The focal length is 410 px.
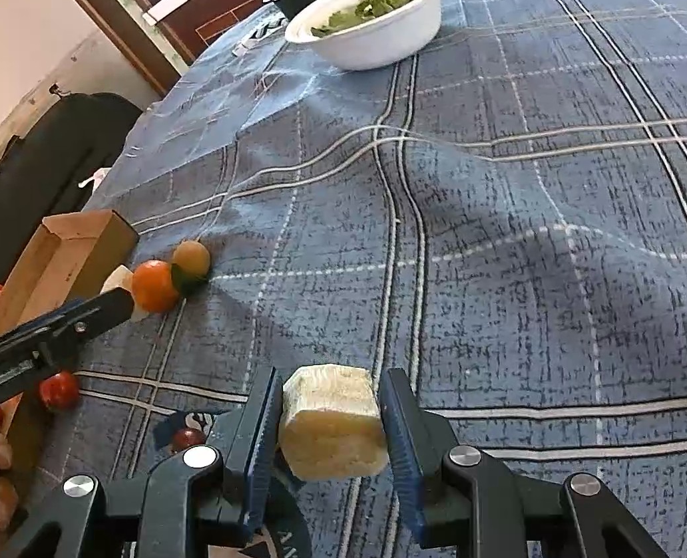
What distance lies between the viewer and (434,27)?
0.922ft

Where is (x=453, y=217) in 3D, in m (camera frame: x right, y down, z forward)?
(0.049, -0.027, 0.175)

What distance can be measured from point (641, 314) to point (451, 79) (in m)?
0.212

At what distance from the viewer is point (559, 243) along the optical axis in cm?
13.6

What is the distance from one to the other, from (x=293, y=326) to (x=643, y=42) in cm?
30.3

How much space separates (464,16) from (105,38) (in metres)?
1.840

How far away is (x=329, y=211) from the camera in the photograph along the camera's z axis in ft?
0.769

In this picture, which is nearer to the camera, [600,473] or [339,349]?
[600,473]

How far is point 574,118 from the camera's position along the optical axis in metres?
0.189

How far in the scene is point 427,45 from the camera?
0.977 ft

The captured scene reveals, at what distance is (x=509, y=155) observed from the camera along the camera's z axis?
0.645 ft

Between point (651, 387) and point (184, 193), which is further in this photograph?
point (184, 193)

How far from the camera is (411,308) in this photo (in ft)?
0.572

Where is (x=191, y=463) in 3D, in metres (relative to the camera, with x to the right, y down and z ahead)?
(-0.031, 0.038, 0.074)

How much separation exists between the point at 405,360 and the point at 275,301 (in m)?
0.079

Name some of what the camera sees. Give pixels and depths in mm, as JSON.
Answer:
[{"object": "pale block", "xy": [330, 431], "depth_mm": 104}]

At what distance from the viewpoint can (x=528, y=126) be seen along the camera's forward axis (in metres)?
0.201

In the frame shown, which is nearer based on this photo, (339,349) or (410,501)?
(410,501)
